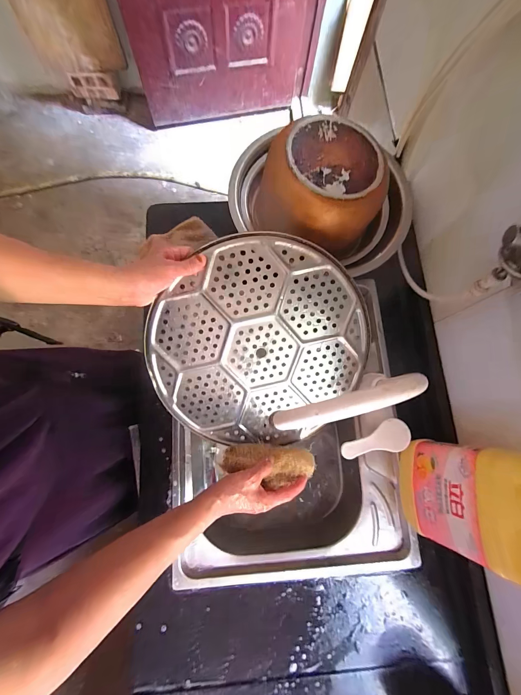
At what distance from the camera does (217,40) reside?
1277 millimetres

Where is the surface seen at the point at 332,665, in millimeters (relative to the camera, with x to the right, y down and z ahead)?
(113, 499, 448)

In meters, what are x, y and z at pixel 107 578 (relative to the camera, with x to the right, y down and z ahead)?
(-0.167, 0.254, 0.314)

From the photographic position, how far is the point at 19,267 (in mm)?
328

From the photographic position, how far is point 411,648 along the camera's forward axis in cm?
45.9

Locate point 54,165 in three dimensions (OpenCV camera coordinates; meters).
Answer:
(-0.988, -0.874, 1.370)

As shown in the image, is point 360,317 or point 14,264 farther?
point 360,317

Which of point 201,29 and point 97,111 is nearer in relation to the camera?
point 201,29

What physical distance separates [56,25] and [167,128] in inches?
20.16

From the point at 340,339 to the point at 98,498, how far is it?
51.3cm

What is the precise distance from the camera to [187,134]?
1539 mm

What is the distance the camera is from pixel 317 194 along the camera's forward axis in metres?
0.436

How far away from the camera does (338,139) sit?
47.1cm

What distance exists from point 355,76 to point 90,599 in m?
1.268

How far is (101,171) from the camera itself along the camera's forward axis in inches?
54.45

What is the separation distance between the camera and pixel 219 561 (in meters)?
0.487

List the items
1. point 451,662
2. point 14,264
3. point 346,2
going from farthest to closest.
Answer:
point 346,2 → point 451,662 → point 14,264

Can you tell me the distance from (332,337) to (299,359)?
69 millimetres

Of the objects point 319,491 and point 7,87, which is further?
point 7,87

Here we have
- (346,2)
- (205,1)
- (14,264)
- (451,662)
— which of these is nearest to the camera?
(14,264)

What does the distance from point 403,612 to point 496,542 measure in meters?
0.243

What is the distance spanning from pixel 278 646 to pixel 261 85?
6.841 ft

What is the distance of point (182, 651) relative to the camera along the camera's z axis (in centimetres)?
45.5
